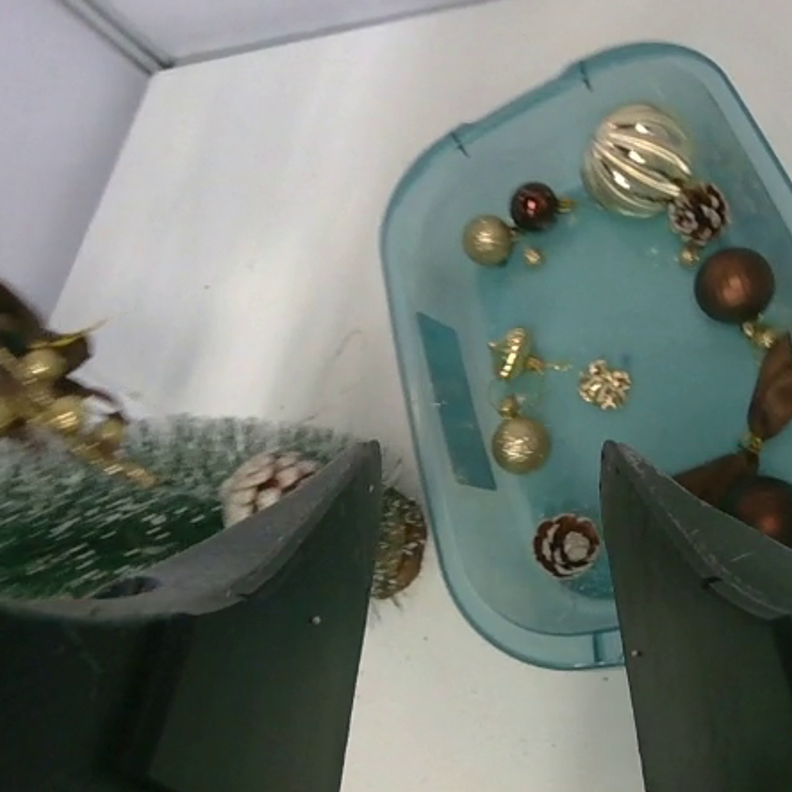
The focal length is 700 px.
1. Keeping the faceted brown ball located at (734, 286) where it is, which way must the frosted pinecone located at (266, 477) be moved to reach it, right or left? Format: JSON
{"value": "right"}
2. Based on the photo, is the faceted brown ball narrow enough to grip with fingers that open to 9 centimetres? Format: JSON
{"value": true}
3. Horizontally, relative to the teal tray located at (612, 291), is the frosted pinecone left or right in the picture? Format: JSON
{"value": "left"}
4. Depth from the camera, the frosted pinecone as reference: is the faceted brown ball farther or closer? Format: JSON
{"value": "farther"}
